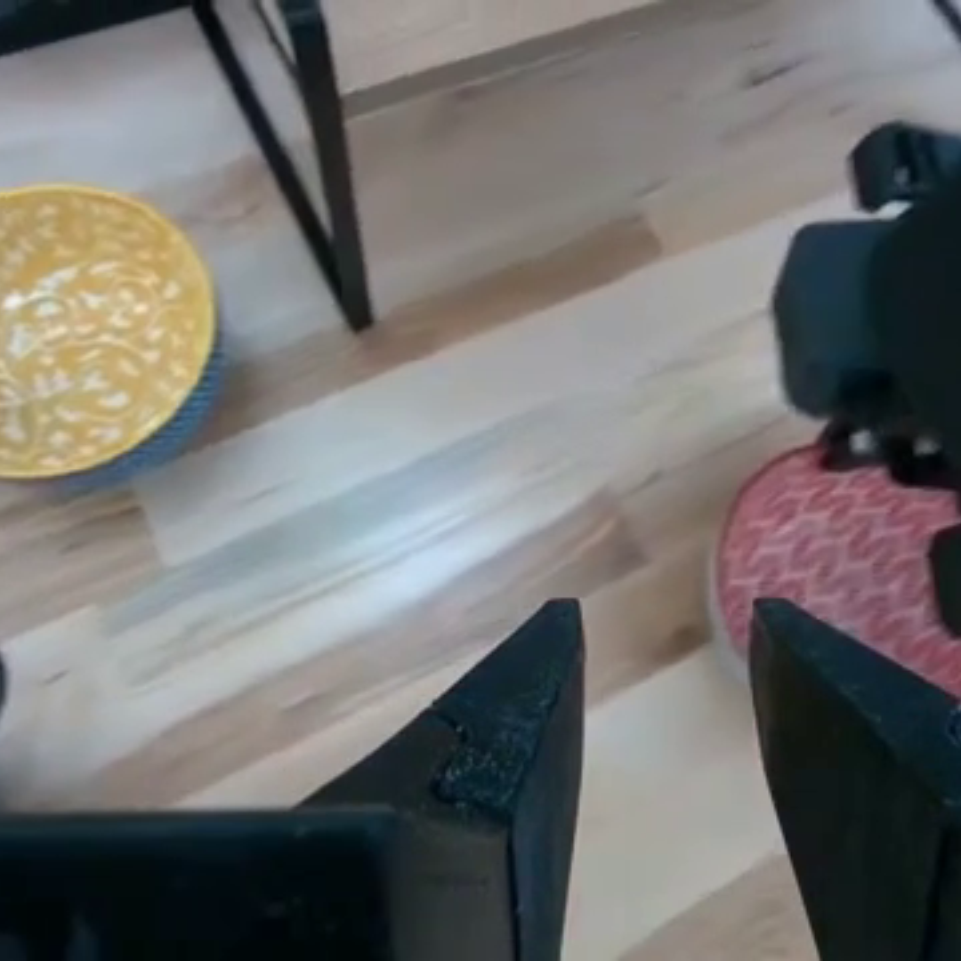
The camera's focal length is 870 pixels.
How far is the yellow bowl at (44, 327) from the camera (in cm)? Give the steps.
Real span ≈ 11.5 cm
Edges: (42, 188), (42, 479)
Span in pixels = 479 − 188 = 291 px
Distance from the camera = focal length × real span ÷ span in pixels = 870 × 11.5 ÷ 291 = 34.4 cm
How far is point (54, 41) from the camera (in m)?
0.421
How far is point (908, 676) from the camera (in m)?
0.080
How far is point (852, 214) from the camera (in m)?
0.464
